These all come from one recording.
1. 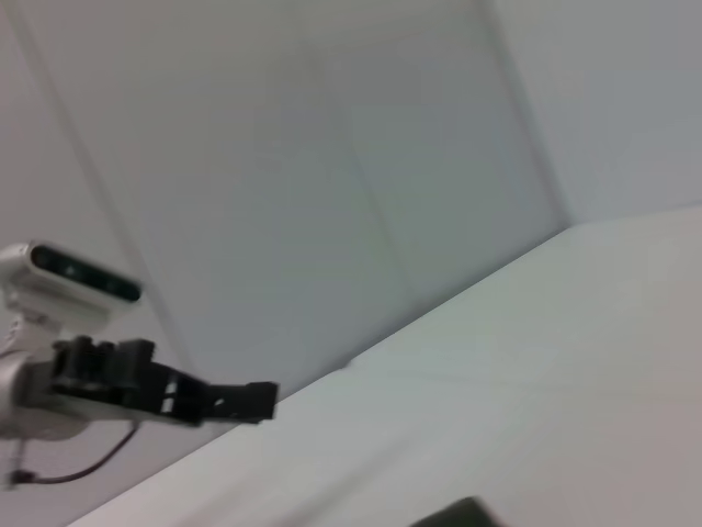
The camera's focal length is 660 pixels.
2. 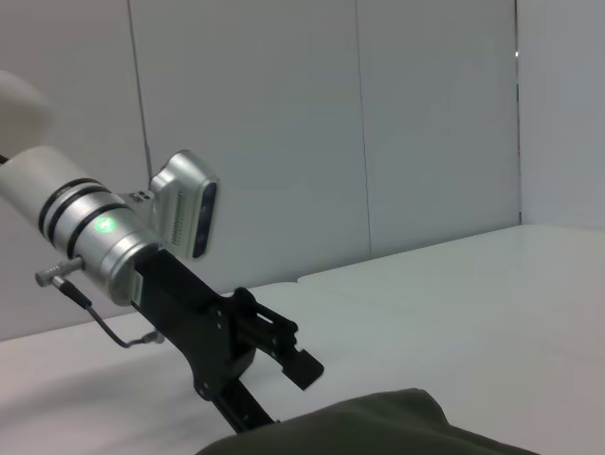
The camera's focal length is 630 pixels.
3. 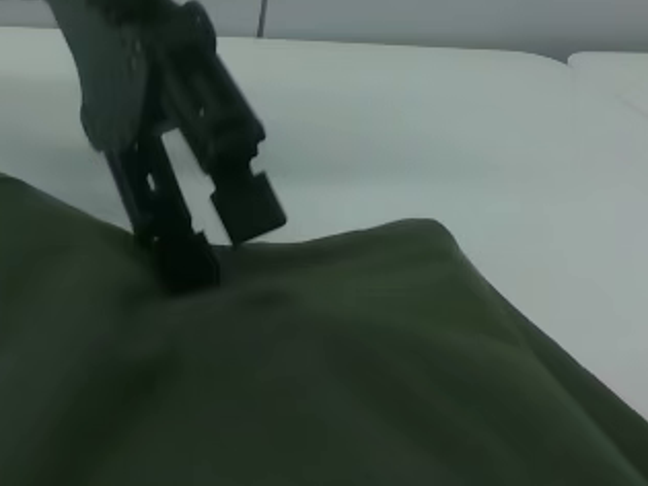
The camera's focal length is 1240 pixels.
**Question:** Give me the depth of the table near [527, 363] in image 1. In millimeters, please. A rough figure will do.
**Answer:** 731 mm.

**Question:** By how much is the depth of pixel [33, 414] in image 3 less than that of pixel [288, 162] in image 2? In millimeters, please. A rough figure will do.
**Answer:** 647 mm.

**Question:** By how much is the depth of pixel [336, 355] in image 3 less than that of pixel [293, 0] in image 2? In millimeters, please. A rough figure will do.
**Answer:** 567 mm.

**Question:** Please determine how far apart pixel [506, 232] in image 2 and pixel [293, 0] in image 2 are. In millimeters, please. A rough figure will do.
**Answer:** 633 mm.

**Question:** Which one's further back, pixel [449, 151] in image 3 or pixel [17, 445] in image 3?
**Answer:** Pixel [449, 151] in image 3.

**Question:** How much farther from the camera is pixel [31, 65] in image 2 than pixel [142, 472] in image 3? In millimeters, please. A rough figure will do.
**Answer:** 435 mm.

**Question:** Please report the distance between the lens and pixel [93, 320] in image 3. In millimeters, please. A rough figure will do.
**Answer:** 407 mm.

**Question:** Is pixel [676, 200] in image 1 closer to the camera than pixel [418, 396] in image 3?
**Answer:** No.

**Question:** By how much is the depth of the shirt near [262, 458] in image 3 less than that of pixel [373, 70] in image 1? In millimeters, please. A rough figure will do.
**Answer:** 727 mm.

